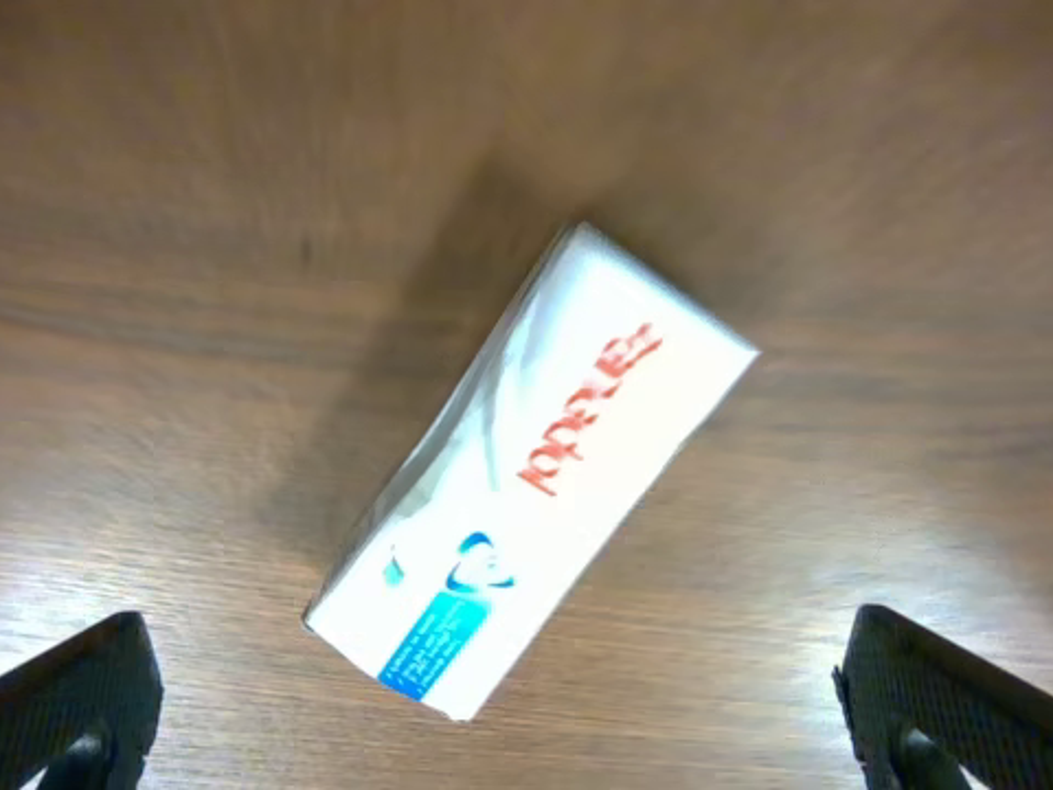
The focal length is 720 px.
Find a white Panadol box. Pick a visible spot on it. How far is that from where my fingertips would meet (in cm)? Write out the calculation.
Where the fingertips would meet: at (500, 648), depth ~ 9.5 cm
White Panadol box: at (608, 363), depth ~ 16.0 cm
Ahead = object depth - fingertip depth = 16.0 - 9.5 = 6.5 cm
Right of the fingertips ~ 2.4 cm
Down from the fingertips ~ -4.1 cm
Total distance = sqrt(ahead**2 + right**2 + down**2) = sqrt(6.5**2 + 2.4**2 + (-4.1)**2) = 8.1 cm
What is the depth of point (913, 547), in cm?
20.4
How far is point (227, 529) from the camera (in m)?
0.204
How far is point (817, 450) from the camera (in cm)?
19.7
